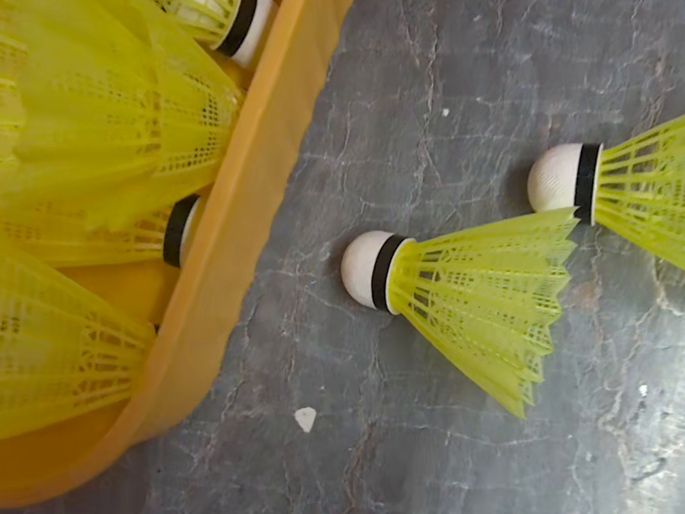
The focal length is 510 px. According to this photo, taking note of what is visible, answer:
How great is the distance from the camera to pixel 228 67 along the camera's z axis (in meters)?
0.220

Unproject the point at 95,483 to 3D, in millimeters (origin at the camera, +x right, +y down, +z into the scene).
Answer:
(-98, 86, 210)

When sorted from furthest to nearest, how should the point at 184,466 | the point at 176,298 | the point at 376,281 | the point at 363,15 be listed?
the point at 363,15 > the point at 184,466 > the point at 376,281 > the point at 176,298

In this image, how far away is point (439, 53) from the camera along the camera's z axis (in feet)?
0.714

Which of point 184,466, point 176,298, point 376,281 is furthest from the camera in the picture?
point 184,466

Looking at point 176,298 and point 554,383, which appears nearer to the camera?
point 176,298

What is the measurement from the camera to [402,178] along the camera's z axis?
0.210 meters

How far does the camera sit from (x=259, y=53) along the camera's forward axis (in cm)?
20.8

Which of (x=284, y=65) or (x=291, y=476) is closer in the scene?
(x=284, y=65)

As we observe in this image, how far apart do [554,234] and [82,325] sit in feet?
0.473

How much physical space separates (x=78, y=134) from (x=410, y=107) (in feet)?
0.404

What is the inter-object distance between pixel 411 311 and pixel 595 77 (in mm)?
116

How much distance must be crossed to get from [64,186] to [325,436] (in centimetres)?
11.6

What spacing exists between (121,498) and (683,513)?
21.6cm

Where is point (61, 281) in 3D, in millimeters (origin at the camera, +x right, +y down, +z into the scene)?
(-83, 8, 166)

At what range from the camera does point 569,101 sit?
203 millimetres

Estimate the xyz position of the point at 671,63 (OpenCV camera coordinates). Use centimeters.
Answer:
(12.9, -7.0, 19.8)

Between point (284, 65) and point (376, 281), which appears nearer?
point (284, 65)

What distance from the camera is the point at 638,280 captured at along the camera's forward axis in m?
0.184

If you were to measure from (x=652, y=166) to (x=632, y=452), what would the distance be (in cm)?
9.6

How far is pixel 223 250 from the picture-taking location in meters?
0.156

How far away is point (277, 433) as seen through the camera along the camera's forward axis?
20.0 centimetres

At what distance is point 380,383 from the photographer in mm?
196
